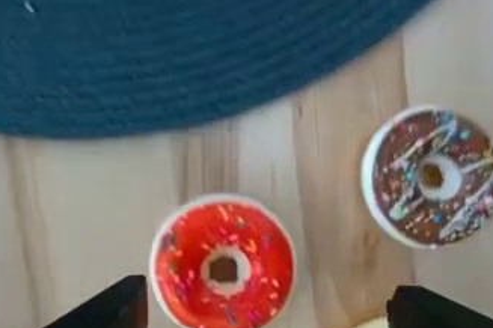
Input: For alignment with the red sprinkled donut near (225,267), what lateral step should the arm take (inches)?
Output: Left 0.5 inches.
Input: Looking down the gripper's axis, how far ahead of the tips is the red sprinkled donut near (225,267) (inches)?
Output: 2.2 inches.
Input: How far in the gripper's pointing direction does the chocolate sprinkled donut near (436,176) lie beyond the fingertips (inches)?
Output: 2.7 inches.
